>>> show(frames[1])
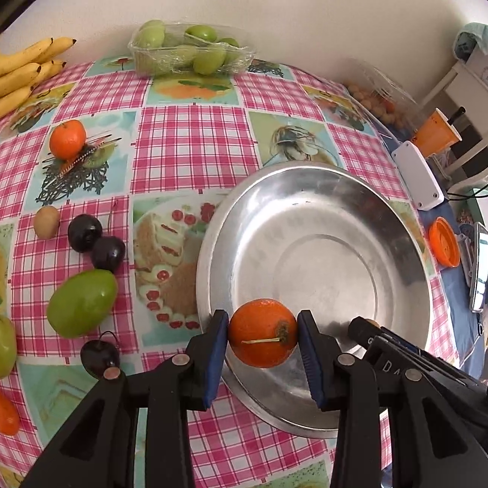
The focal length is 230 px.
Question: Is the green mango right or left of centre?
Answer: left

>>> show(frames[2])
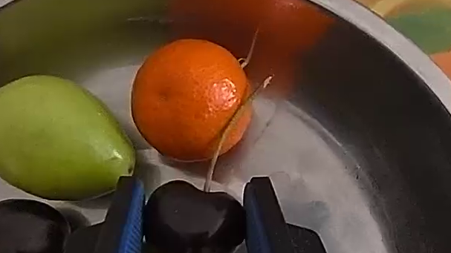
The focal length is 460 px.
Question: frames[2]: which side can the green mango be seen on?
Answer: left

